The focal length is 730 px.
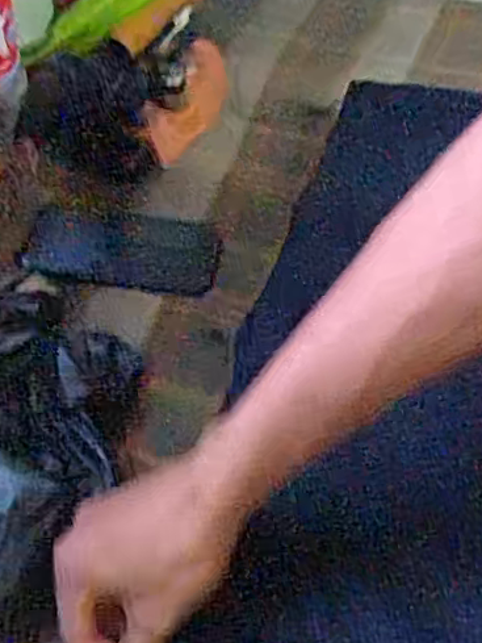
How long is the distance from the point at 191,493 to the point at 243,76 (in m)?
0.609

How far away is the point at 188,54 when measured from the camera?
0.813 m

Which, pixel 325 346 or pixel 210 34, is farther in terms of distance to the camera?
pixel 210 34

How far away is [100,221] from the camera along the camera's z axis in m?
0.661

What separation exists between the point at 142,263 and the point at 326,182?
0.199m

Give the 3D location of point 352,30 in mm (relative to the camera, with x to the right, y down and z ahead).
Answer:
(133, -346, 869)

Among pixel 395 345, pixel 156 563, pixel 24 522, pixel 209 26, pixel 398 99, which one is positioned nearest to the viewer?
pixel 395 345

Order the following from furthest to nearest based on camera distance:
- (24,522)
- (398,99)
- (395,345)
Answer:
(398,99)
(24,522)
(395,345)

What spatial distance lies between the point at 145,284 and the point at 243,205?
12.9 centimetres

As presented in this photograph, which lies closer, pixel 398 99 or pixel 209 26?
pixel 398 99

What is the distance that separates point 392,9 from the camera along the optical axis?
0.883 metres

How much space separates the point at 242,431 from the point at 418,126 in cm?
44.3

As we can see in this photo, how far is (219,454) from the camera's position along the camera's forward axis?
36.6cm

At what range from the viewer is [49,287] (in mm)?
608

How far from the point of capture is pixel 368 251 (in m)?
0.345

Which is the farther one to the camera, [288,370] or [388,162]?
[388,162]

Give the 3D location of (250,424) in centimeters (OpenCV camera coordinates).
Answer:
(0.5, 5.0, 35.9)

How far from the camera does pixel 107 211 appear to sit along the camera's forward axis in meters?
0.668

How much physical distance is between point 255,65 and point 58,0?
0.259 meters

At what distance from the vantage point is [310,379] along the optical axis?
347 mm

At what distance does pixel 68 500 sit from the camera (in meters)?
0.468

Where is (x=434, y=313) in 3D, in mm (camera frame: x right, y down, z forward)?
(86, -4, 325)

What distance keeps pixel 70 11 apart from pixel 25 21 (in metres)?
0.197
